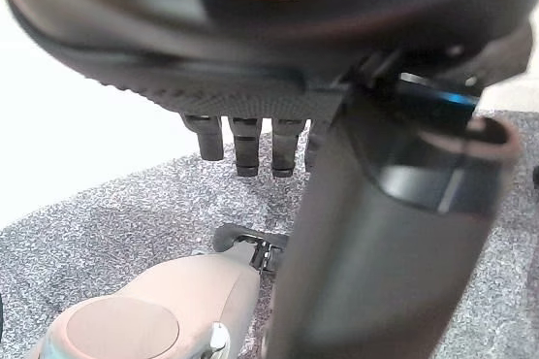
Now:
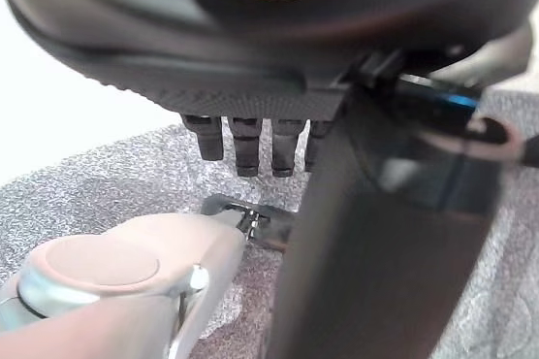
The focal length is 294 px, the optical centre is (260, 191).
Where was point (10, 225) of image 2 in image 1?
[25, 259]
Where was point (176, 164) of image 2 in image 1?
[188, 195]
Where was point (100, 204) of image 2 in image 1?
[113, 236]
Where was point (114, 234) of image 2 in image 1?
[131, 292]
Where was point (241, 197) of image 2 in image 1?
[253, 226]
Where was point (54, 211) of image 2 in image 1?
[69, 244]
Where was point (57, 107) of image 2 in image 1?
[72, 142]
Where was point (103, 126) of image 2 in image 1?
[116, 160]
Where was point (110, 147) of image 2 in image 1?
[123, 180]
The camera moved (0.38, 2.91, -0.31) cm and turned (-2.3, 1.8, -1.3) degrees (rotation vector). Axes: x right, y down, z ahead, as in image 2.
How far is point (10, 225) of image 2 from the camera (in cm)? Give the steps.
In image 1: (25, 259)
Lens distortion: small
Without the rotation = (25, 259) rotated by (2.3, -1.8, 1.3) degrees = (10, 243)
Shift in y = 243 − 225 = 18 px
Pixels from centre = 243 − 191 = 52 px
Depth = (focal length × move down − pixels from centre × move ahead) / shift = (294 × 2.91 − 52 × (-0.31)) / 18 = (855.54 − (-16.12)) / 18 = 871.66 / 18 = 48.4 cm
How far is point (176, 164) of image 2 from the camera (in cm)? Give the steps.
In image 1: (188, 195)
Lens distortion: small
Without the rotation = (188, 195) rotated by (2.3, -1.8, 1.3) degrees = (178, 181)
Shift in y = 181 − 164 = 17 px
Pixels from centre = 181 − 191 = -10 px
Depth = (focal length × move down − pixels from centre × move ahead) / shift = (294 × 2.91 − (-10) × (-0.31)) / 17 = (855.54 − 3.1) / 17 = 852.44 / 17 = 50.1 cm
